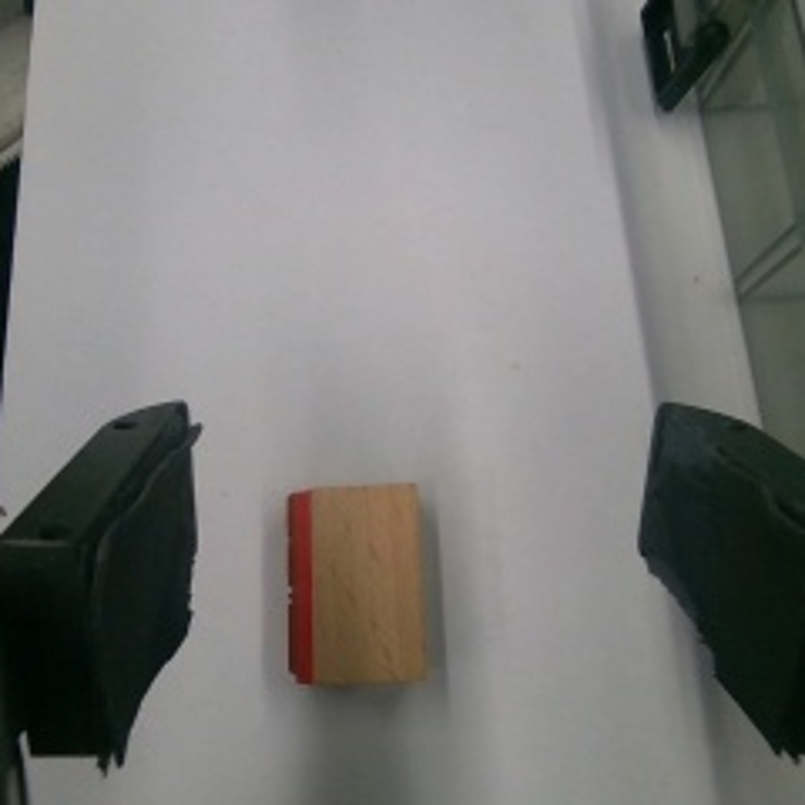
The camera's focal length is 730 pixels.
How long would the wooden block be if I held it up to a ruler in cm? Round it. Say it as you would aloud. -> Three centimetres.
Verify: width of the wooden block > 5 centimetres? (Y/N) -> N.
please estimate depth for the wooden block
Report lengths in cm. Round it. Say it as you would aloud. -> Fourteen centimetres.
